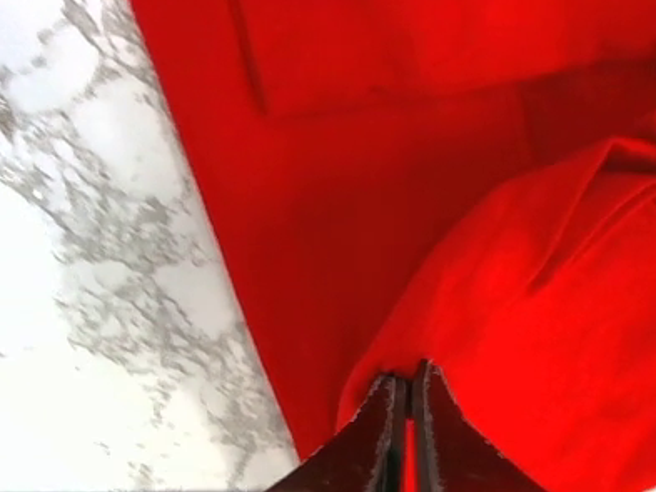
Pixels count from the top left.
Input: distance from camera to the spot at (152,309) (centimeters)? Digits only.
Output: 18.9
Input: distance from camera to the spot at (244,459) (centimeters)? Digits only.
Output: 20.8
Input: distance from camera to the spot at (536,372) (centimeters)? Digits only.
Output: 21.0
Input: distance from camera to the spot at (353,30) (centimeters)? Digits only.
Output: 17.7
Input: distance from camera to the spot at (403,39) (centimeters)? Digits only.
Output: 18.0
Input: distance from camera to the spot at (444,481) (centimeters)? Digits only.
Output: 8.1
